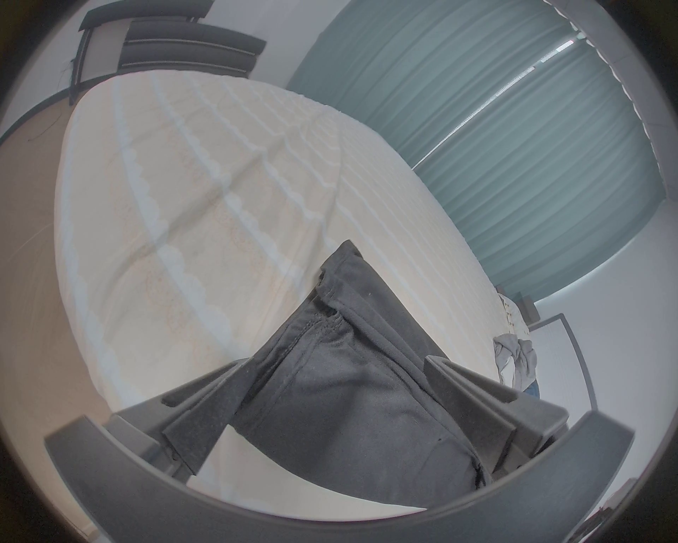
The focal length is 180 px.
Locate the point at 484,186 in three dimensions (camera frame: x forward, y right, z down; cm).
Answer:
(110.6, 113.5, -66.7)

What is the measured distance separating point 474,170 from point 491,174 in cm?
14.2

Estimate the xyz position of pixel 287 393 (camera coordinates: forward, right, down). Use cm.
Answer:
(10.6, -3.4, 8.1)

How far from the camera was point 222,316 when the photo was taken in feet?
0.361

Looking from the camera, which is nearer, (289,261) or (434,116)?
(289,261)

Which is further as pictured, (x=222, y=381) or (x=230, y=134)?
(x=230, y=134)

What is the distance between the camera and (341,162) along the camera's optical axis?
1.129 ft

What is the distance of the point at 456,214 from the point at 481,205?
22.0 cm

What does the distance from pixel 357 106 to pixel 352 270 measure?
5.933ft

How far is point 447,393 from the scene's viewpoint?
6.5 centimetres

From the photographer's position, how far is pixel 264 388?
3.89 inches

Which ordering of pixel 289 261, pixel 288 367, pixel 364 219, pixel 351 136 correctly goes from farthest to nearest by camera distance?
pixel 351 136, pixel 364 219, pixel 289 261, pixel 288 367

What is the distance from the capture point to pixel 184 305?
9.6 centimetres

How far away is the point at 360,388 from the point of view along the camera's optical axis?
5.28 inches

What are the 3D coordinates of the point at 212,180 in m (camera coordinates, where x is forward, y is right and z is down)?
(0.146, -0.123, -0.090)

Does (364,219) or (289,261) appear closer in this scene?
(289,261)

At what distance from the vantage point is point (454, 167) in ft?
3.823

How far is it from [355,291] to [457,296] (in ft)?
1.270

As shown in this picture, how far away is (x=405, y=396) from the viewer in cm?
15.8

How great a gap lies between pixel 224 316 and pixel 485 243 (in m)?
1.810

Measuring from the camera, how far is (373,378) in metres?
0.147

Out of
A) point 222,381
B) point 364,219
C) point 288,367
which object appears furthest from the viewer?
point 364,219

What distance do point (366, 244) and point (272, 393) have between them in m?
0.216
